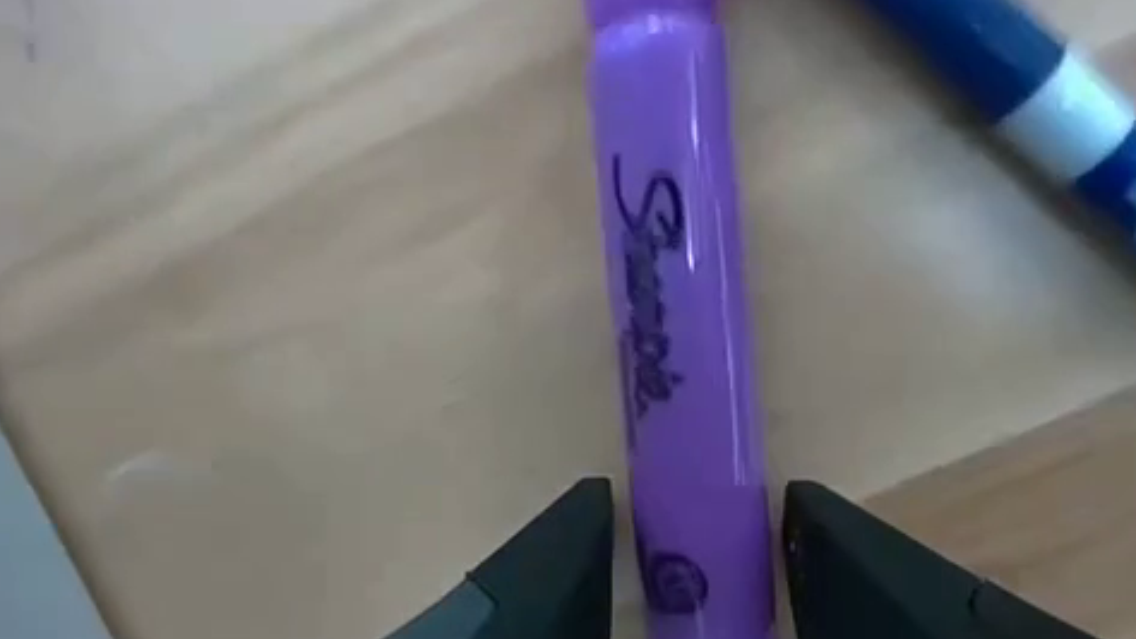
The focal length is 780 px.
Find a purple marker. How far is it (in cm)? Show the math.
Position in the image: (659, 56)
Endpoints: (621, 364), (750, 352)
Span in pixels = √((750 - 621)² + (364 - 352)²) = 130 px
True span ≈ 1.6 cm
Depth = focal length · true span / span in pixels = 780 · 1.6 / 130 = 9.6 cm
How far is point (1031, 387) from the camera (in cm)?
10.4
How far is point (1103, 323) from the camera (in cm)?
10.1
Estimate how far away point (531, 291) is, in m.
0.103
